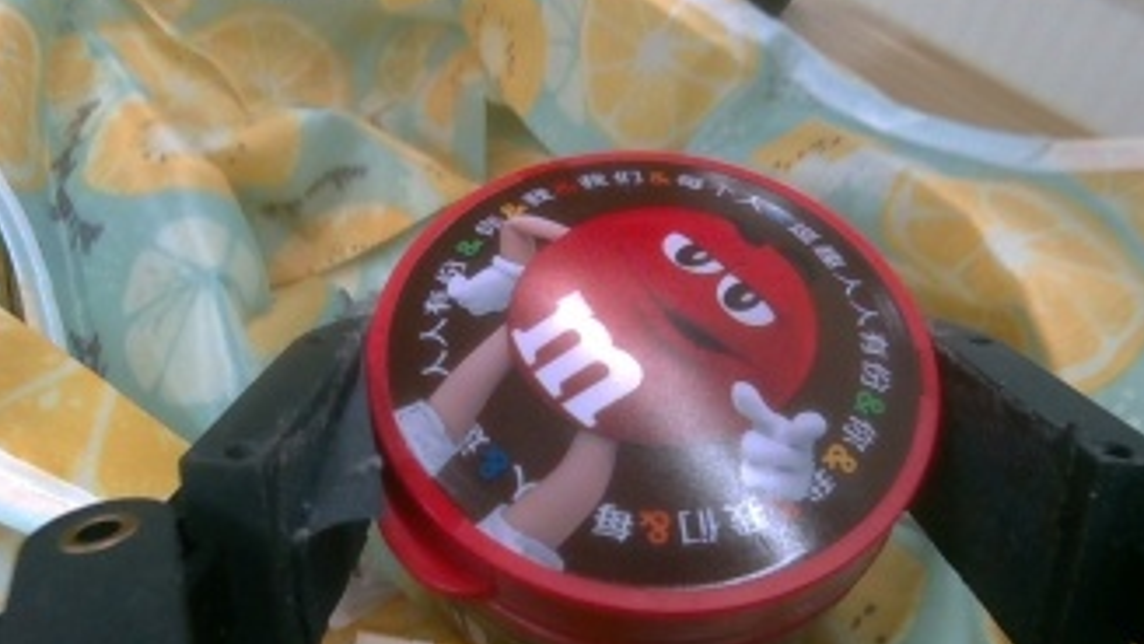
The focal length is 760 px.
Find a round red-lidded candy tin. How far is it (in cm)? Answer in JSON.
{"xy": [655, 404], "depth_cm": 8.0}
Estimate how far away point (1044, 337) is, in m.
0.117
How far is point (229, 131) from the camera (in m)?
0.187
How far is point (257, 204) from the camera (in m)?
0.198
